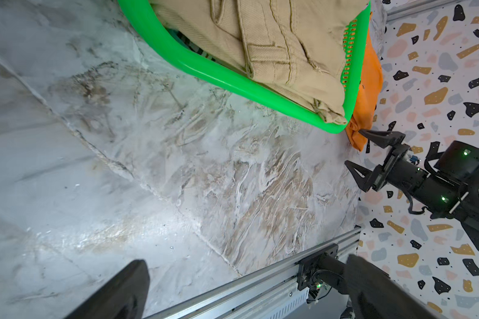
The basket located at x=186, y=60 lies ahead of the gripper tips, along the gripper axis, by 4.0 in.
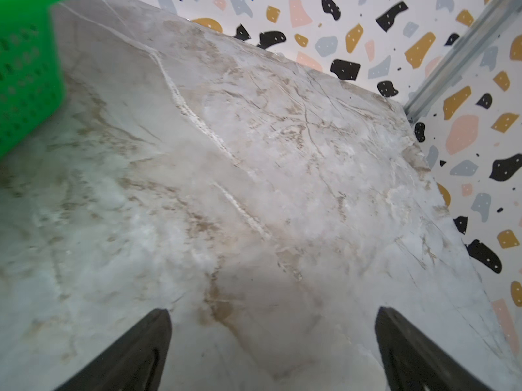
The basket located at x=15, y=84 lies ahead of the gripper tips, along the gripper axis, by 3.6 in.
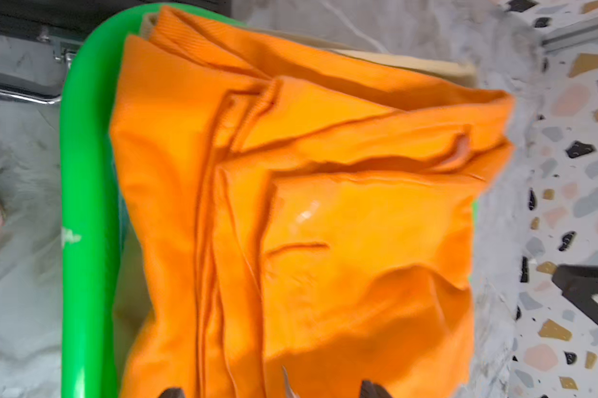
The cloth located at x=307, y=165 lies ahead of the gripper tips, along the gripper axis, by 4.4 in.
